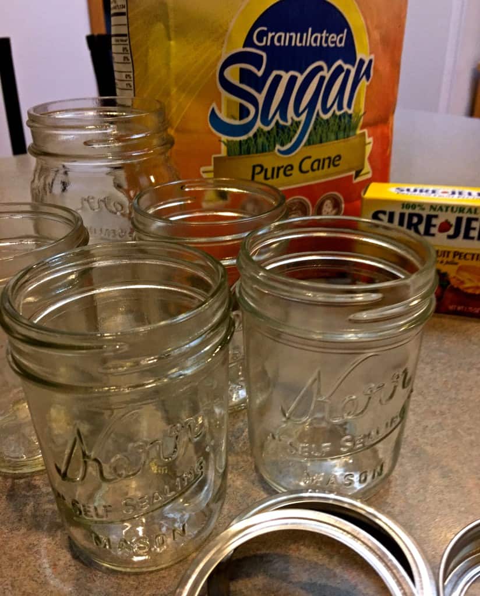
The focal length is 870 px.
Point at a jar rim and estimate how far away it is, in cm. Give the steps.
Pixel: (321, 284)
Endpoints: (240, 252), (435, 258)
Apparent size = √((435 − 240)² + (258 − 252)²) = 195 px
Real size ≈ 8.3 cm
Distance from the camera = focal length × real size ÷ apparent size = 870 × 8.3 ÷ 195 = 37.0 cm
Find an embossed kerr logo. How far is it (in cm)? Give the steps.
Pixel: (131, 453)
Endpoints: (56, 468), (205, 431)
Apparent size = √((205 − 56)² + (468 − 431)²) = 154 px
Real size ≈ 6.4 cm
Distance from the camera = focal length × real size ÷ apparent size = 870 × 6.4 ÷ 154 = 36.2 cm
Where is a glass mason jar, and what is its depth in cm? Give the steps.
Pixel: (331, 348)
Endpoints: (321, 491), (343, 219)
Apparent size = √((343 − 321)² + (491 − 219)²) = 273 px
Real size ≈ 12.3 cm
Distance from the camera = focal length × real size ÷ apparent size = 870 × 12.3 ÷ 273 = 39.2 cm
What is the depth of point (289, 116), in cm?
51.2
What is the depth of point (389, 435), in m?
0.393
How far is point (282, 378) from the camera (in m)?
0.393
